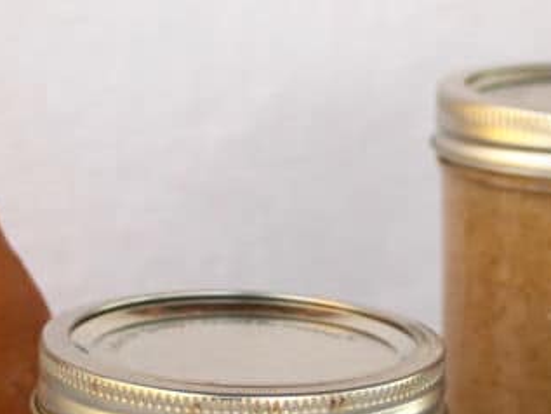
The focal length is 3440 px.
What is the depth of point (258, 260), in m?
1.018
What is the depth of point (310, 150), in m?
1.007
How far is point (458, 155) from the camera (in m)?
0.812
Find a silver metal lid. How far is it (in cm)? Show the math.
Pixel: (240, 380)
Edge pixels: (42, 376), (442, 387)
Size in the image = √((442 − 42)² + (387 − 376)²) = 400 px
True size ≈ 8.3 cm
Depth = focal length × true size ÷ size in the image = 3440 × 8.3 ÷ 400 = 71.4 cm
